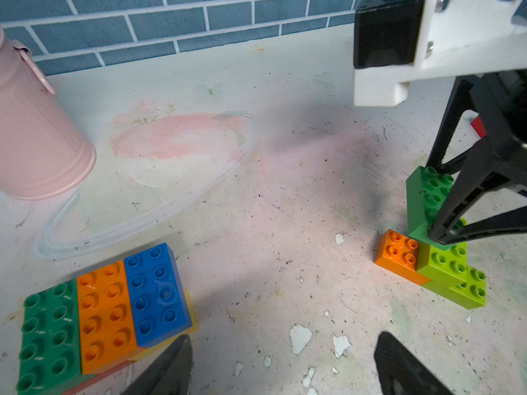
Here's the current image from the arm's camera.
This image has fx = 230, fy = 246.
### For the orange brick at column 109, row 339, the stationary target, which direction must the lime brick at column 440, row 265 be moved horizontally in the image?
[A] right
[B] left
B

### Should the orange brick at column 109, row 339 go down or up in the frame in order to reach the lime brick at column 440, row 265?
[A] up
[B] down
A

